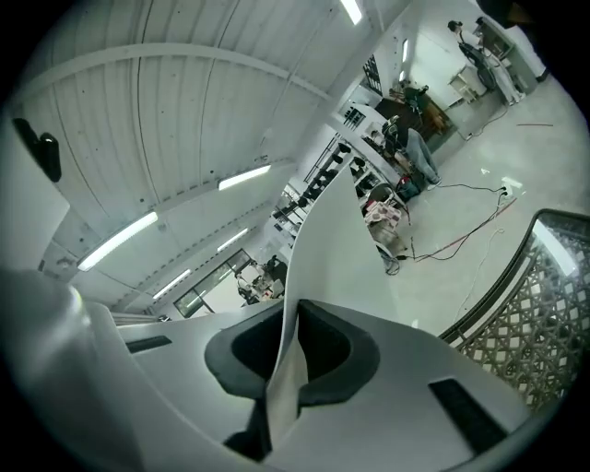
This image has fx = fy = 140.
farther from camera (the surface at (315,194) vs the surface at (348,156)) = surface at (315,194)
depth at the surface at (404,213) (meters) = 2.21
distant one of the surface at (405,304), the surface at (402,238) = surface at (402,238)
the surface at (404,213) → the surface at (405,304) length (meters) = 1.90
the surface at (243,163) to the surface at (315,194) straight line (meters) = 1.90
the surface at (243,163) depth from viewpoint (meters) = 2.59
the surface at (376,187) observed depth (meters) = 2.48
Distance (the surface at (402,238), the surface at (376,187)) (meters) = 1.21
